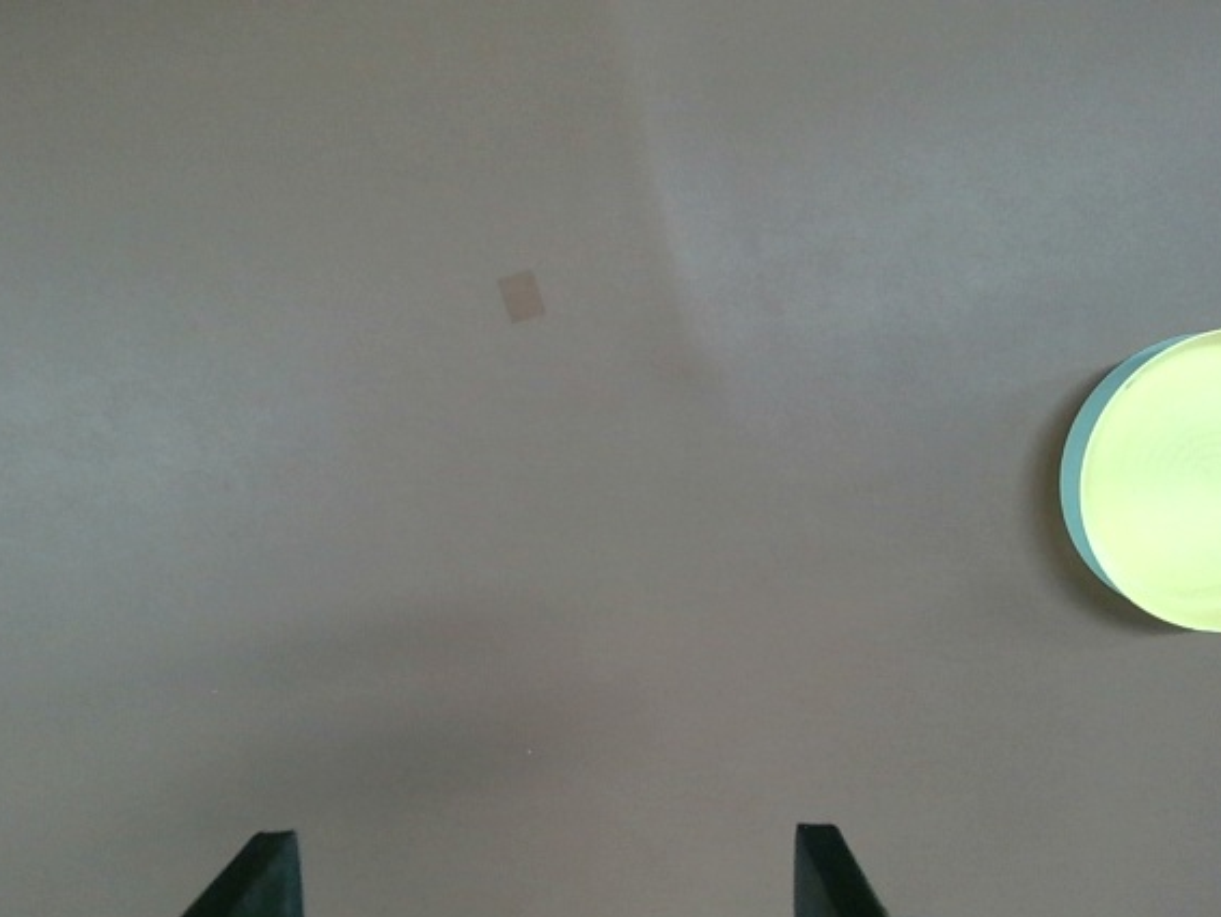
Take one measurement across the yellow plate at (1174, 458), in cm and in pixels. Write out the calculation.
Actual span ≈ 17.9 cm
Edge pixels: (1174, 339), (1174, 622)
Span in pixels = 622 - 339 = 283 px
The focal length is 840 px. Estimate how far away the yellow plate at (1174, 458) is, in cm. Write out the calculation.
Depth = focal length · actual span / span in pixels = 840 · 17.9 / 283 = 53.1 cm
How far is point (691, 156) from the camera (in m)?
0.523
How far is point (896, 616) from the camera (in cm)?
55.2
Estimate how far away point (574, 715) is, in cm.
56.8
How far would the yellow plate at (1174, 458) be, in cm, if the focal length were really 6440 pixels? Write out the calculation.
Depth = focal length · actual span / span in pixels = 6440 · 17.9 / 283 = 407.3 cm
